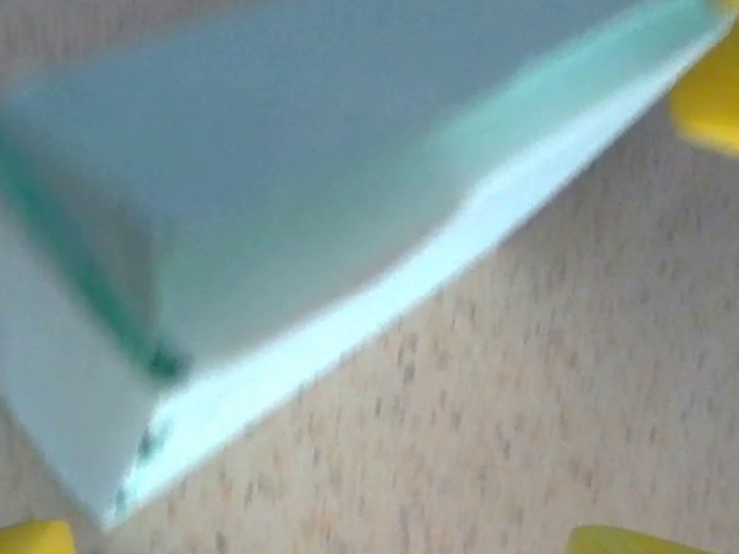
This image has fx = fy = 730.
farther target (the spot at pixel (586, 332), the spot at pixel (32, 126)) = spot at pixel (586, 332)
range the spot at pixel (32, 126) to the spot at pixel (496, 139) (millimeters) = 60
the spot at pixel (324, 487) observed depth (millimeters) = 185
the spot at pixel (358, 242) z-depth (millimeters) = 91
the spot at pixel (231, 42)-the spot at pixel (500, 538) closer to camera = spot at pixel (231, 42)
